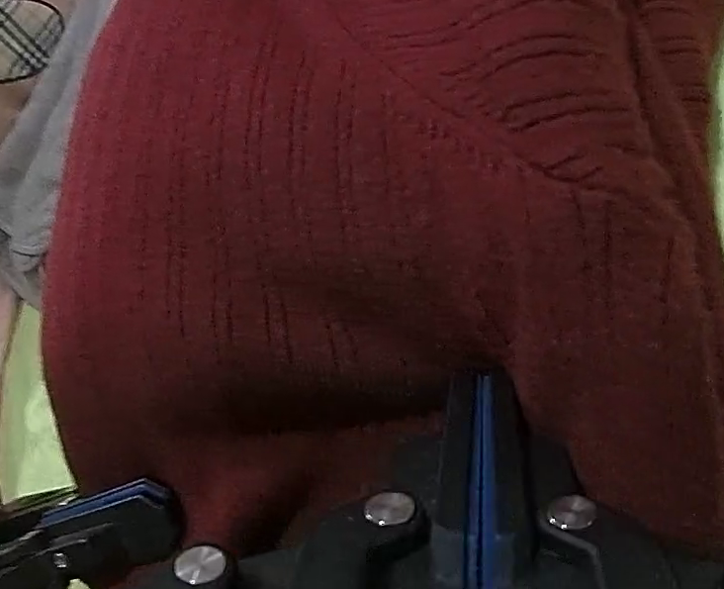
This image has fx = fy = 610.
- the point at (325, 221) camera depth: 4.5 inches
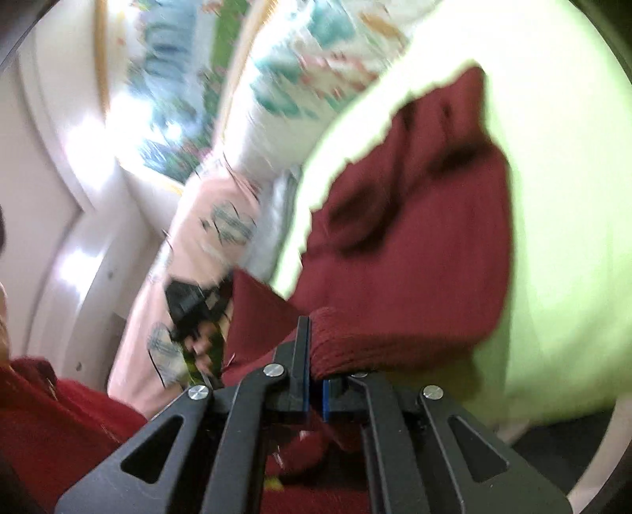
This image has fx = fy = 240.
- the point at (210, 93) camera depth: 34.6 inches
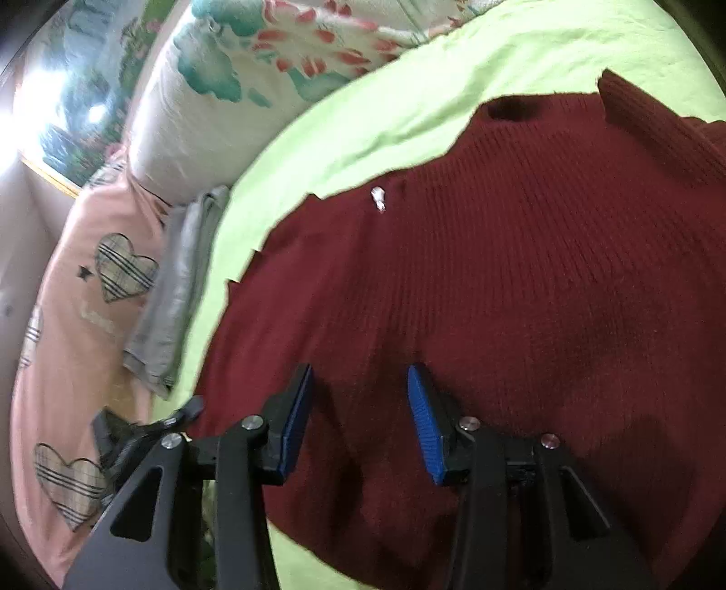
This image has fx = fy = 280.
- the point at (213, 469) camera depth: 2.4 inches
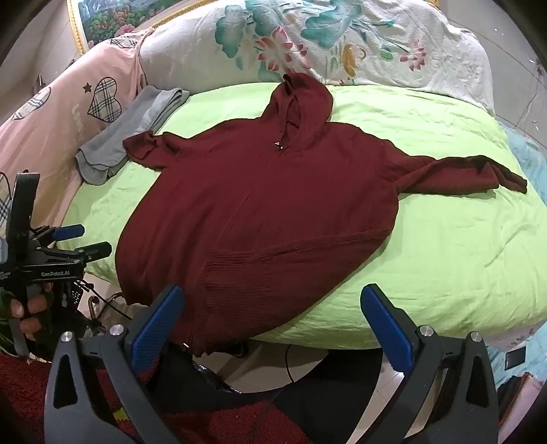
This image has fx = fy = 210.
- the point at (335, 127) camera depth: 15.6 inches
